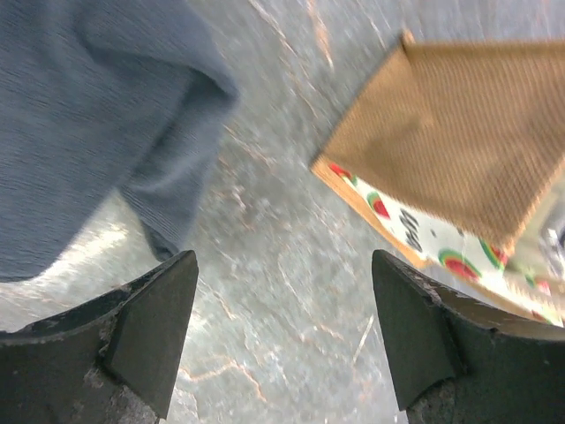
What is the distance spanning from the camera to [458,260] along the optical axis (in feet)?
0.700

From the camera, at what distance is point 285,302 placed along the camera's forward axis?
1.022 feet

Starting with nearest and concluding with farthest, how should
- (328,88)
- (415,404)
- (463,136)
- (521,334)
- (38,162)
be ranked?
(521,334) < (415,404) < (38,162) < (463,136) < (328,88)

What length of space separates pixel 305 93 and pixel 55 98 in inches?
6.25

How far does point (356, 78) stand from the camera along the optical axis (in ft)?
0.881

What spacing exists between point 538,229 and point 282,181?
0.163 metres

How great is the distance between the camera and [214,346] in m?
0.284

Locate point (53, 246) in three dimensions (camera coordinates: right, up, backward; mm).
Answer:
(-126, -19, -183)

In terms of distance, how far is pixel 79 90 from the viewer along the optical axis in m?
0.143

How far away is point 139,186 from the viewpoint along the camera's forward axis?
195 mm

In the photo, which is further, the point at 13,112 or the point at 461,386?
the point at 13,112

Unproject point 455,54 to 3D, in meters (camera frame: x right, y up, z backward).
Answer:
(0.118, 0.110, -0.239)

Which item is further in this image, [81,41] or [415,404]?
[81,41]

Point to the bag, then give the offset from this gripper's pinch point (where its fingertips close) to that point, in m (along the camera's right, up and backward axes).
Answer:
[459,141], offset (0.107, 0.061, -0.059)

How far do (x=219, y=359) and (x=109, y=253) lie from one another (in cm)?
13.9

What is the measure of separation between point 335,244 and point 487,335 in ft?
0.850

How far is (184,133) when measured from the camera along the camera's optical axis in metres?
0.180

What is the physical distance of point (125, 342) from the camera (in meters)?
0.082
